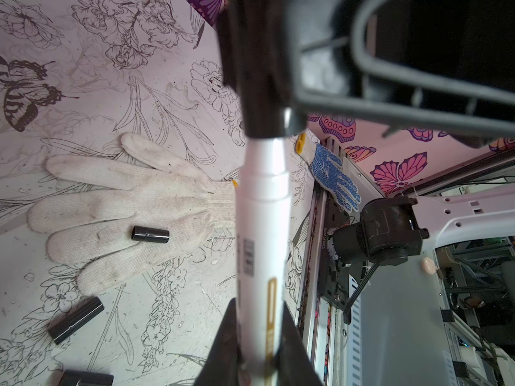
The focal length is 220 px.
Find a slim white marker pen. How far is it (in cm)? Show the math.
Location: (254, 333)
Edge pixels: (237, 261), (286, 261)
Size in pixels = 286 − 237 = 49 px
Real size ≈ 1.3 cm
Depth = focal length × real size ÷ size in pixels = 220 × 1.3 ÷ 49 = 5.8 cm
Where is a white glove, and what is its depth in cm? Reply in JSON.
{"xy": [168, 197], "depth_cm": 25.9}
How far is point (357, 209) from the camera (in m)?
0.53
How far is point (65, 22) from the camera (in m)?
0.27
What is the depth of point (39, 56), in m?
0.23
